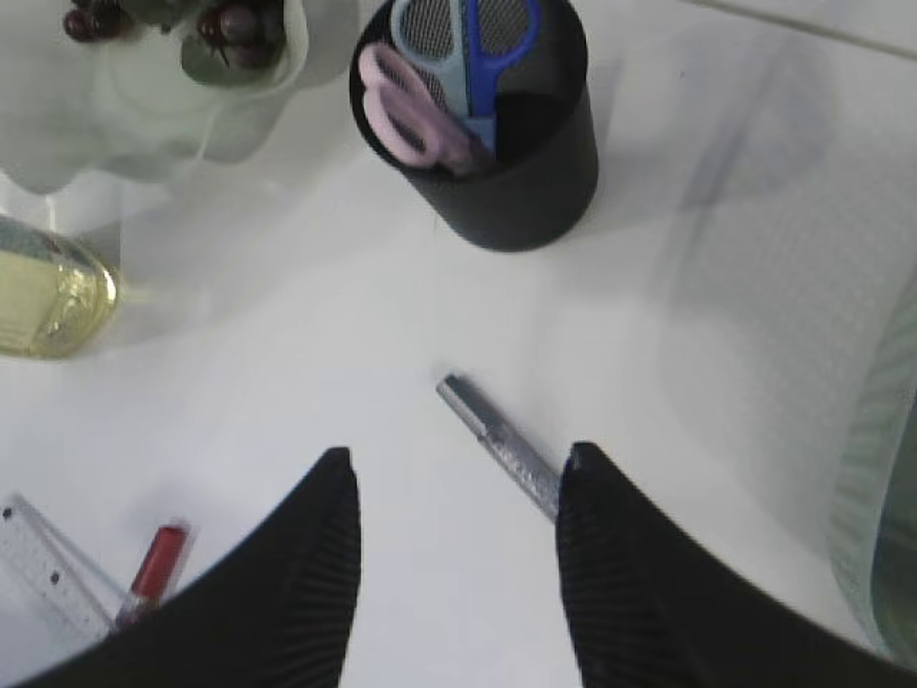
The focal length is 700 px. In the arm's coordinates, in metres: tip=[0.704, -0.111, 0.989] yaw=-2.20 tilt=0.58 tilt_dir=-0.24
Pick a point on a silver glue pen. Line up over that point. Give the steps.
Silver glue pen: at (539, 480)
Spot straight below the gripper: (556, 418)
Error right in the image ≈ -0.008 m
Error up in the image ≈ -0.027 m
Image right, in the arm's axes = (cos(yaw), sin(yaw)) = (cos(-2.20), sin(-2.20)) = (-0.589, -0.808)
Image up, in the arm's axes = (-sin(yaw), cos(yaw)) = (0.808, -0.589)
Move = error right * image right + error up * image up = -0.008 * (-0.589, -0.808) + (-0.027) * (0.808, -0.589) = (-0.017, 0.022) m
New position = tip + move = (0.704, -0.111) + (-0.017, 0.022) = (0.687, -0.089) m
Distance to move = sqrt((-0.017)^2 + 0.022^2) = 0.028 m
Already lined up (within 0.02 m)? 0.028 >= 0.02, so no
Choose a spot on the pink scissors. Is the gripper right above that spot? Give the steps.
Pink scissors: at (421, 136)
Spot straight below the gripper: (556, 418)
Error right in the image ≈ -0.036 m
Error up in the image ≈ 0.101 m
Image right, in the arm's axes = (cos(yaw), sin(yaw)) = (cos(-2.20), sin(-2.20)) = (-0.589, -0.808)
Image up, in the arm's axes = (-sin(yaw), cos(yaw)) = (0.808, -0.589)
Move = error right * image right + error up * image up = -0.036 * (-0.589, -0.808) + 0.101 * (0.808, -0.589) = (0.103, -0.030) m
New position = tip + move = (0.704, -0.111) + (0.103, -0.030) = (0.807, -0.141) m
Distance to move = sqrt(0.103^2 + (-0.030)^2) = 0.107 m
Lined up (within 0.02 m)? 0.107 >= 0.02, so no
